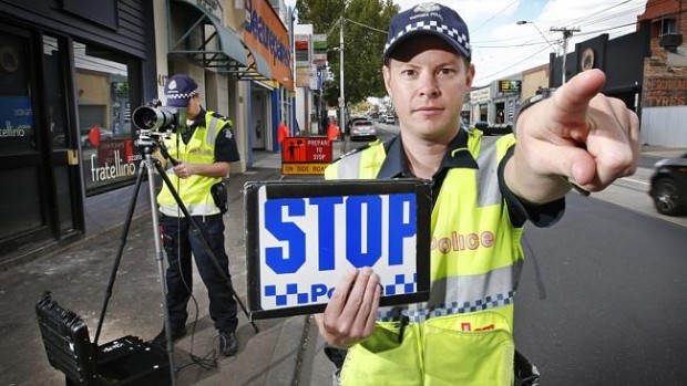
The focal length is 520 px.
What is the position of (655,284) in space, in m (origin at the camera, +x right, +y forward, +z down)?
(3.26, 5.38, 0.96)

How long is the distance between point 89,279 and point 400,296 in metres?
5.11

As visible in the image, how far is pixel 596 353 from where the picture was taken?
3.92 meters

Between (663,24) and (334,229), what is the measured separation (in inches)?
1403

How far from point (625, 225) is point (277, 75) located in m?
16.4

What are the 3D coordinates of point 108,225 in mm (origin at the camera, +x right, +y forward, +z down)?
(-3608, 7898, 492)

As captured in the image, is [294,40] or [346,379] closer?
[346,379]

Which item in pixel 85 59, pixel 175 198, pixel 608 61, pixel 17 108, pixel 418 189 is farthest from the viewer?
pixel 608 61

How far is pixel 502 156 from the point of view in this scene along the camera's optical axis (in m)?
1.57

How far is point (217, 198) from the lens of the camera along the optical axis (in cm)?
406

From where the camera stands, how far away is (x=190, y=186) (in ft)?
13.3

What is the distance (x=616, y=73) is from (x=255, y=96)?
2301 centimetres

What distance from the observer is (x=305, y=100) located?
47.3 metres

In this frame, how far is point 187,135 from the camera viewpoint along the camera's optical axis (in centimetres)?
409

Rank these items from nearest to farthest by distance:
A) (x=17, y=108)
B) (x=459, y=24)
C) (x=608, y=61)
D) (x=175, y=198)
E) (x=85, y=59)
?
(x=459, y=24), (x=175, y=198), (x=17, y=108), (x=85, y=59), (x=608, y=61)

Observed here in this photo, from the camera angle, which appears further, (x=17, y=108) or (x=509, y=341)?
(x=17, y=108)

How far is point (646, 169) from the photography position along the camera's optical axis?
17.4 metres

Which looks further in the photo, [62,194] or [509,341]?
[62,194]

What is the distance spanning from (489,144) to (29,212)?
6321 millimetres

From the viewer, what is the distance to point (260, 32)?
1823 centimetres

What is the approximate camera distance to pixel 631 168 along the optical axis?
3.23 ft

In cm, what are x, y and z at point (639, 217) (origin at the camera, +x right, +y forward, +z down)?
(524, 912, 43)

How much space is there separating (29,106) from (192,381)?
15.0 ft
